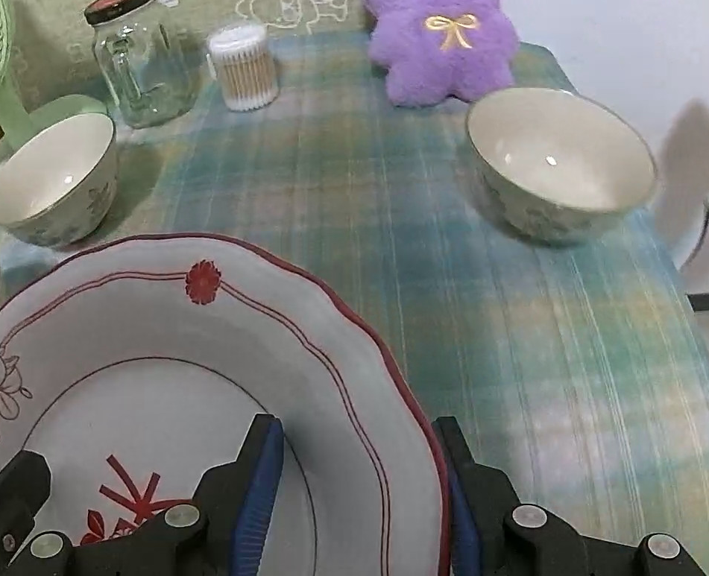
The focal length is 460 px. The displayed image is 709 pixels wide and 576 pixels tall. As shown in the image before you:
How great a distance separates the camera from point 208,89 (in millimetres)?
438

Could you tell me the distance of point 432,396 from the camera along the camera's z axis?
0.777 feet

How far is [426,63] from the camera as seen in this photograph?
35.0cm

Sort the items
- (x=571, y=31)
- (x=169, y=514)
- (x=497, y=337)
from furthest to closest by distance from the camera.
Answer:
(x=571, y=31), (x=497, y=337), (x=169, y=514)

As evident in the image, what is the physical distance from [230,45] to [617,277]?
355 millimetres

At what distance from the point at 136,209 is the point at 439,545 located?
0.342 metres

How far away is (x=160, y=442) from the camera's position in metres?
0.126

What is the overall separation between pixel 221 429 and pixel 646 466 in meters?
0.219

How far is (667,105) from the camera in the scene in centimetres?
51.6

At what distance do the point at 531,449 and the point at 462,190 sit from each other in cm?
18.8

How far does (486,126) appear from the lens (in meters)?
0.272

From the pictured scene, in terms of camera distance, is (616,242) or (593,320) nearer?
(593,320)

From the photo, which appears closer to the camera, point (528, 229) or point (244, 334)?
point (244, 334)

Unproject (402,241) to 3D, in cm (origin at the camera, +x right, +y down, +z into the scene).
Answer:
(3.1, -3.1, 29.8)

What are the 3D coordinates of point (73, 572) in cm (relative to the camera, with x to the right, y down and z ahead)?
(-5.0, 5.0, 5.8)

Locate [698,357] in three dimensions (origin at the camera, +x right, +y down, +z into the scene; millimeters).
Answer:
(221, 41, 232)

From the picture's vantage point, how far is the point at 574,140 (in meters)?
0.282

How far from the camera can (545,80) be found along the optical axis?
0.407 m

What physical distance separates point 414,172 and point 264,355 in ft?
0.812

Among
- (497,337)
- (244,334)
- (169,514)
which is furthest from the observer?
(497,337)

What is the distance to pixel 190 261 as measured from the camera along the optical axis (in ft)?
0.426

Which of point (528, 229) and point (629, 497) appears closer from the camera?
point (629, 497)

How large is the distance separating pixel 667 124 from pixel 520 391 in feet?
1.896
